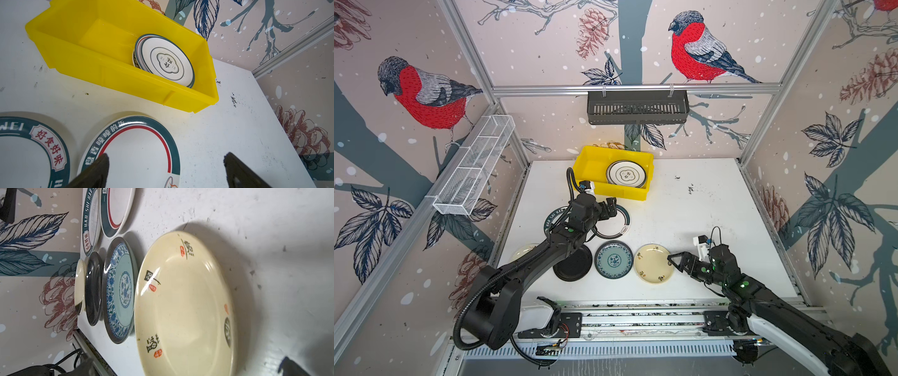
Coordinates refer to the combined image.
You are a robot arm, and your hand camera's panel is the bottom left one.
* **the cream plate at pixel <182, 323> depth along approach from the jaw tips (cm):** 7.5
